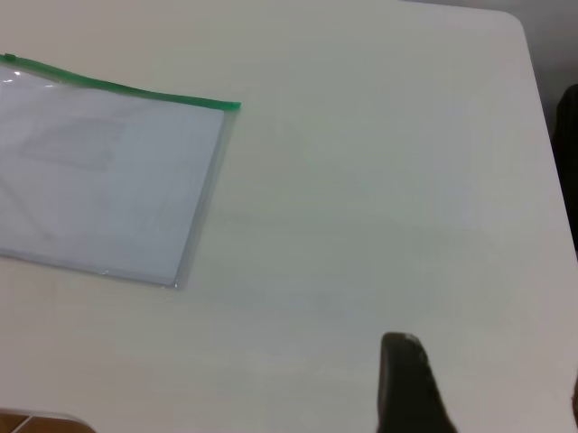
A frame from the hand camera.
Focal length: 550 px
Question: Quick check: how far is pixel (562, 323) from pixel (346, 31) in inches? Roughly is fine.
Answer: about 16 in

Question: Is pixel (463, 322) less than 11 in out from the lens? Write 1 for yes and 0 for no.
Answer: 0

Question: Nearer to camera: pixel (109, 266), or pixel (346, 31)?
Answer: pixel (109, 266)

Question: How far is pixel (515, 329) from me, looking through this camera in inches? Roughly is fine.
Answer: about 19 in

Question: Distance, pixel (466, 418) to pixel (515, 329) in inches? Roughly is fine.
Answer: about 4 in

